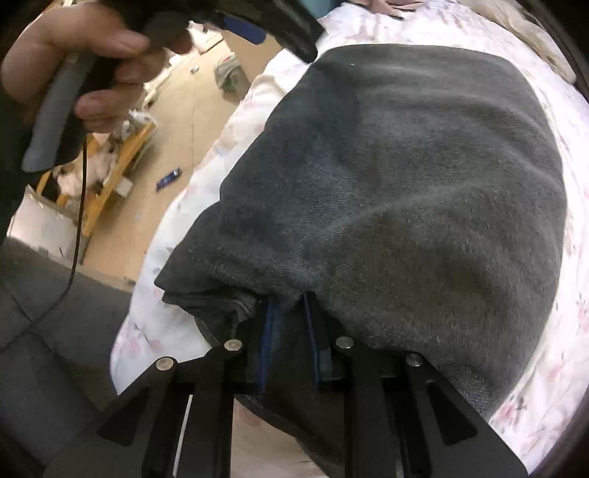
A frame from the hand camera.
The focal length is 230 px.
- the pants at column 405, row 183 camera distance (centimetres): 10.9
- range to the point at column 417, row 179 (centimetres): 10.6
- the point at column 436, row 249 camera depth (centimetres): 8.5
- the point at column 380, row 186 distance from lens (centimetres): 11.6
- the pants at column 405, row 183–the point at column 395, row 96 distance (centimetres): 8.9
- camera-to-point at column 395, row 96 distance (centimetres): 13.4
